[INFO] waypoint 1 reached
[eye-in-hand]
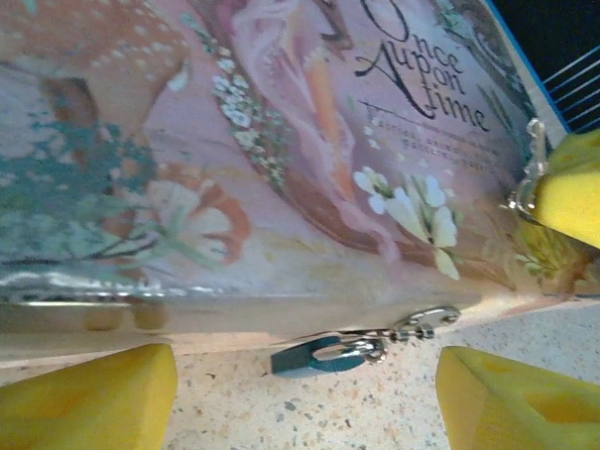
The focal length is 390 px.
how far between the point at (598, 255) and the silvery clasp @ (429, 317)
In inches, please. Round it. 4in.
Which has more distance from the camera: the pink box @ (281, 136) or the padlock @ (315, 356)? The padlock.
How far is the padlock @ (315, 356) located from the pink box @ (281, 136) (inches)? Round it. 3in.
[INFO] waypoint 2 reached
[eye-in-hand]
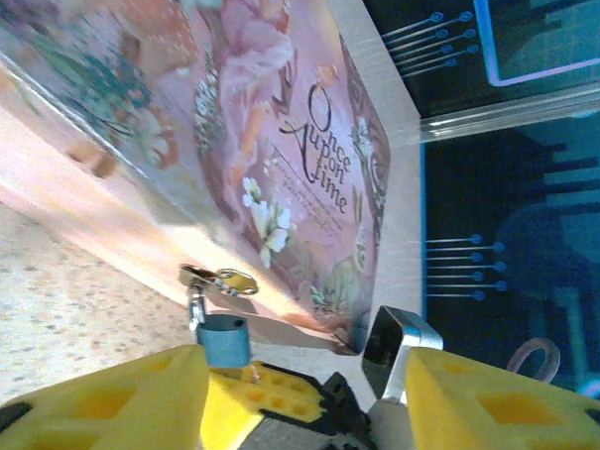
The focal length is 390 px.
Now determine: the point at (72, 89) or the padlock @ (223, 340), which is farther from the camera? The padlock @ (223, 340).
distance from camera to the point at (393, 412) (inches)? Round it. 8in.
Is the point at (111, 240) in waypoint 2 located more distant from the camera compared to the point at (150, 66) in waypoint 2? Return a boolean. True
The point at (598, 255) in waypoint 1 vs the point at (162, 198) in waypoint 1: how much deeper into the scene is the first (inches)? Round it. 4in.
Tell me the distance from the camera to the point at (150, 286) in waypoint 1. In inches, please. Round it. 2in.
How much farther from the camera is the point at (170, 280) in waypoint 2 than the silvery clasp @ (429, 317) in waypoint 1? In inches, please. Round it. 3in.
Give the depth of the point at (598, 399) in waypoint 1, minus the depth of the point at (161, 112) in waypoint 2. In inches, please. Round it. -2in.
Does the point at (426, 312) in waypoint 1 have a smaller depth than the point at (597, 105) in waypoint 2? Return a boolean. True
